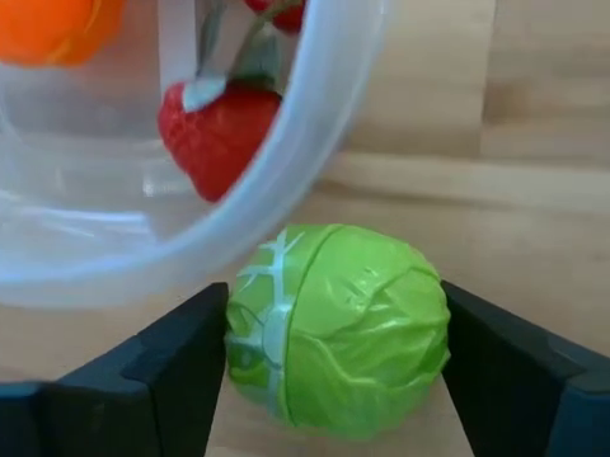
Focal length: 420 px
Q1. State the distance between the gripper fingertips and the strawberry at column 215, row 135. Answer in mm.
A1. 54

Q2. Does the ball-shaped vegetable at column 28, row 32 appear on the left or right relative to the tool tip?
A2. left

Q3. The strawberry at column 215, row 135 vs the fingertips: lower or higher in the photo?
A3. higher

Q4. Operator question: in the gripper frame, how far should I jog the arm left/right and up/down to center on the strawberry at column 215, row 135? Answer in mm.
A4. 31 left, 41 up

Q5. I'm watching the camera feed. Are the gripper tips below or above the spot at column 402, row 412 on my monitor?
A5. above

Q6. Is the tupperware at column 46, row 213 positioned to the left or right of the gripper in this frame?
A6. left

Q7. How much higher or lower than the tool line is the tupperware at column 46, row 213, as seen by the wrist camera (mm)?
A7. 11 up

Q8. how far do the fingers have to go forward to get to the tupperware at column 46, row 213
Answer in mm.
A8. 40

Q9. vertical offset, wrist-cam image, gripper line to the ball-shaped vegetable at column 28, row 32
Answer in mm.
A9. 67 up

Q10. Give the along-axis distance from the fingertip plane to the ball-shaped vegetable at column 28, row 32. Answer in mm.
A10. 25

